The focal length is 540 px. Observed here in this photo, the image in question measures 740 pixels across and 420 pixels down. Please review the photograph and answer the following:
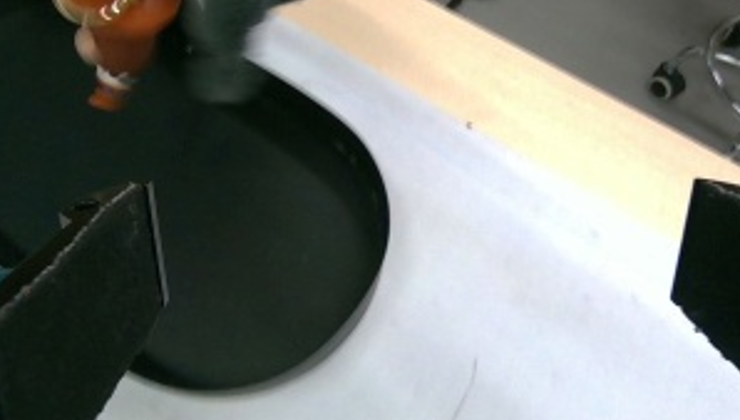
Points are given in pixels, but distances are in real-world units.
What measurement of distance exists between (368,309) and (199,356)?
80 millimetres

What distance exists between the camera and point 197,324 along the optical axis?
0.836ft

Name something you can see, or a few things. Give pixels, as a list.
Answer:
- orange charm (122,3)

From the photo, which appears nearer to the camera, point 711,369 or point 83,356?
point 83,356

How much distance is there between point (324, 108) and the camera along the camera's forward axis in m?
0.267

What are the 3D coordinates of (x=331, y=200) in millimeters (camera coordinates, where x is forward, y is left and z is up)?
(282, 20, 6)

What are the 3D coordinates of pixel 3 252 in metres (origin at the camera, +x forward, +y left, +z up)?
(0.256, 0.176, -0.020)

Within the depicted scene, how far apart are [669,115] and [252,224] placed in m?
1.050

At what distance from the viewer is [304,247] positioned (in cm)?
27.2

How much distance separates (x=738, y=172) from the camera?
1.051ft

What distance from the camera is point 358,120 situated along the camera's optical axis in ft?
0.999

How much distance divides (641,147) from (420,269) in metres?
0.163

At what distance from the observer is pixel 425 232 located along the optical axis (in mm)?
278

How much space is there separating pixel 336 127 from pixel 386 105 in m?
0.049

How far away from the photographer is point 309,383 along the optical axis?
0.246 meters

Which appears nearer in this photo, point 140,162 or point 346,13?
point 140,162

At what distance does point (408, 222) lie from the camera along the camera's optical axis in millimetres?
280
